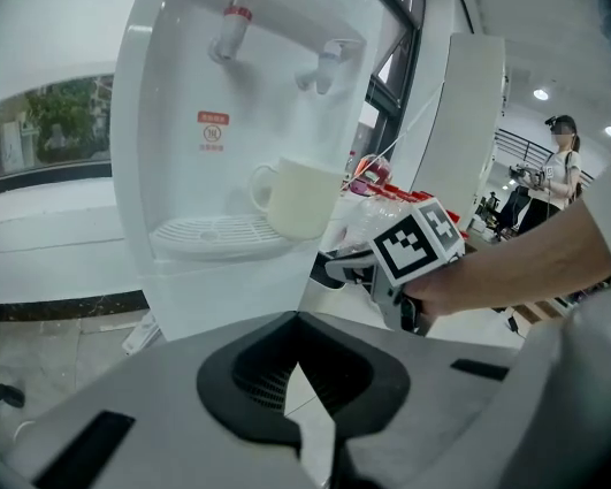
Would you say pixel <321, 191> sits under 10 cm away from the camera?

Nope

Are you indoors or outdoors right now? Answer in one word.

Indoors

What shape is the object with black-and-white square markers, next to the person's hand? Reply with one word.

Cube

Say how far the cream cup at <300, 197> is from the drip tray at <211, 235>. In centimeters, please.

11.1 cm

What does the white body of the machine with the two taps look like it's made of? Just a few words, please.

Glossy white plastic

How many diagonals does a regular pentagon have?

A regular pentagon has five diagonals.

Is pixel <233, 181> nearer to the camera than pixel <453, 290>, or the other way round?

Pixel <453, 290>

